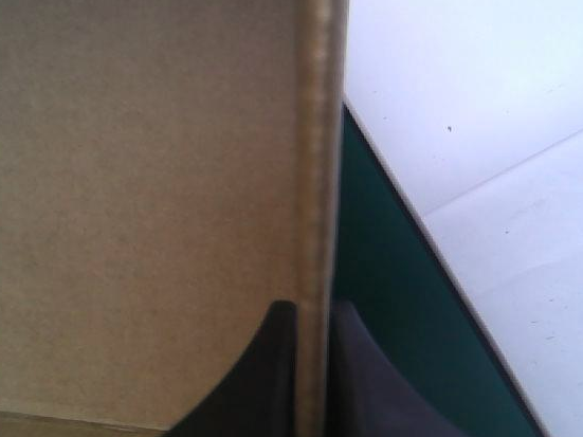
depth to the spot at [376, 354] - 0.095 m
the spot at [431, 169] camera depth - 0.236 m
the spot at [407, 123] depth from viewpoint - 0.236 m
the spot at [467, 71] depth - 0.228 m
